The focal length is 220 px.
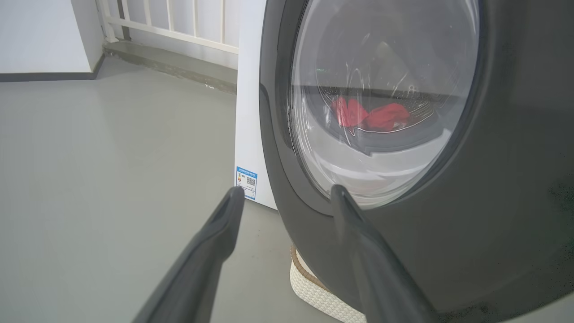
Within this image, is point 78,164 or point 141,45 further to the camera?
point 141,45

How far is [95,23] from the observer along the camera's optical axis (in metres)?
1.019

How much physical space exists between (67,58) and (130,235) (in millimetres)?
952

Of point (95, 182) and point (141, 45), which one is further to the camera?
point (141, 45)

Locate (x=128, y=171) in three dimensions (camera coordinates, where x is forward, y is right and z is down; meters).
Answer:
(0.644, -0.472, -0.002)

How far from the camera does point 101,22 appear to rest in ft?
3.546

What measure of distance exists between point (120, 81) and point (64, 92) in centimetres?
22.0

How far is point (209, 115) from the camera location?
0.958 meters

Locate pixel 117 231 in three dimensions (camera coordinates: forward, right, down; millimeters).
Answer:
(509, -402, 140)

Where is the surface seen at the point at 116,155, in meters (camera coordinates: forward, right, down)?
(0.680, -0.540, -0.052)

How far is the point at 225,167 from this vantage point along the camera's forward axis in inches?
29.46

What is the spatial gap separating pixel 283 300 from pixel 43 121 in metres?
0.983

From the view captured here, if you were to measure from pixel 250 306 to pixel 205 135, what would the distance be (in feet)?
2.058

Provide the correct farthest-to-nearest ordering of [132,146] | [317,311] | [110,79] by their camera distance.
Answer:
[110,79], [132,146], [317,311]

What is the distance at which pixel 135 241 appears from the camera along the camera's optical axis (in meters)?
0.502

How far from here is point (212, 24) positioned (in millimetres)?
1050

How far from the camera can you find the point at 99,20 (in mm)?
1067

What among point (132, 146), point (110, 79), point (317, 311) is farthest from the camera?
point (110, 79)

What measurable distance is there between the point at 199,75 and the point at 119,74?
0.384 m

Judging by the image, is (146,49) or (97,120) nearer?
(97,120)

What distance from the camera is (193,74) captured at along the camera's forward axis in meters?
1.119

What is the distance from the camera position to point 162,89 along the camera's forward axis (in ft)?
3.380

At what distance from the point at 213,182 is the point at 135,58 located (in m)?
0.951
